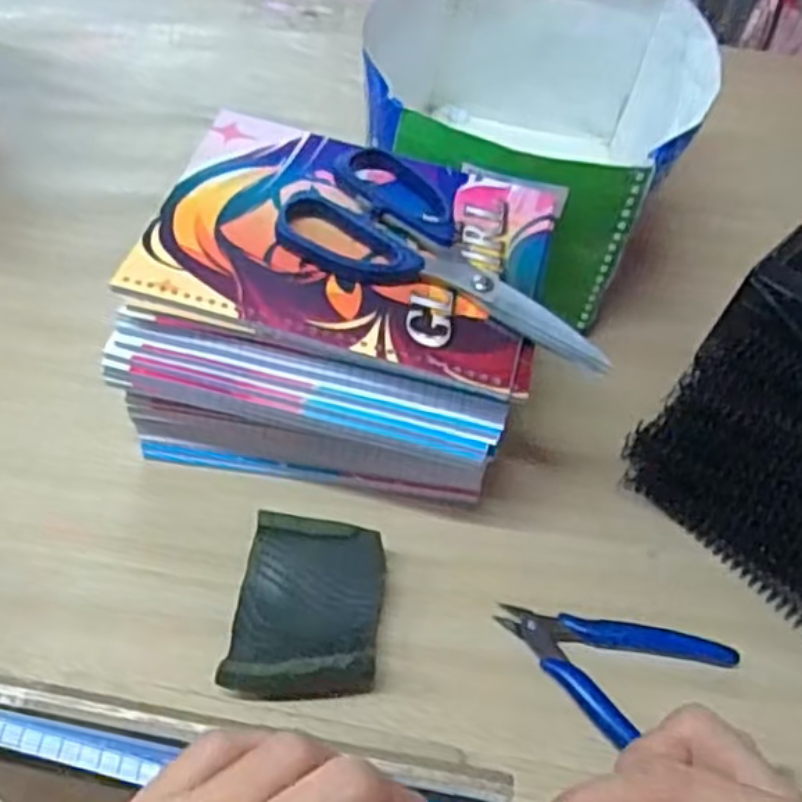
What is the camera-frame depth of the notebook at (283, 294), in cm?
43.7
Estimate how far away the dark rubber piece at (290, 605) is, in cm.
42.5
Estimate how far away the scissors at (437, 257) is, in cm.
42.8
